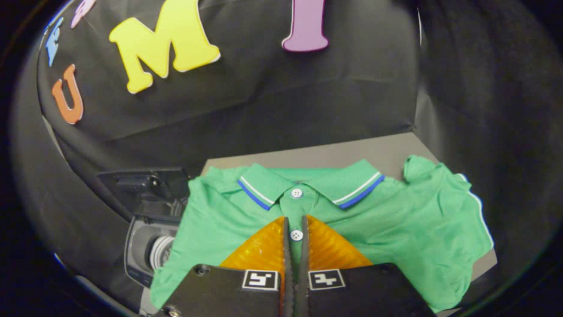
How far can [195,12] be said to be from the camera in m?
0.340

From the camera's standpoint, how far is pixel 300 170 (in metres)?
0.239

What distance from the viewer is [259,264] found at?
3.35 inches

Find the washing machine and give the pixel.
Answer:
[149, 244]

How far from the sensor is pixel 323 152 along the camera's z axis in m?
0.290

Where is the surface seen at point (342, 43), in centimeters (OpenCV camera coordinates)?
(18.0, -40.0, 46.8)

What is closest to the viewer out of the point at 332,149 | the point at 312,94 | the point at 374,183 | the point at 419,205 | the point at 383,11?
the point at 419,205

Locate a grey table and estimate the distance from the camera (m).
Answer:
[341,155], 0.275 m

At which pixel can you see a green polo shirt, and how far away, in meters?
[388, 223], 0.154 meters

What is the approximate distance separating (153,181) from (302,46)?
576mm

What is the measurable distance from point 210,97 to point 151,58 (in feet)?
0.878

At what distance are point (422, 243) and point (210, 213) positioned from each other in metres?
0.230

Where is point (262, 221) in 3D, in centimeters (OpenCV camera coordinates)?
(-2.1, 7.7, 19.6)

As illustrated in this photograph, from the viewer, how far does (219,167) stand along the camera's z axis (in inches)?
12.19

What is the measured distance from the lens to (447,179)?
164mm

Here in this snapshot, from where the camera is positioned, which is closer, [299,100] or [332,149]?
[332,149]

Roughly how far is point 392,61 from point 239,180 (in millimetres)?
581

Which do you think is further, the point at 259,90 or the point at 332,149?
the point at 259,90

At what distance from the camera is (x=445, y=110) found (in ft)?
1.340

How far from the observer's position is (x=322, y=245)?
10.2cm
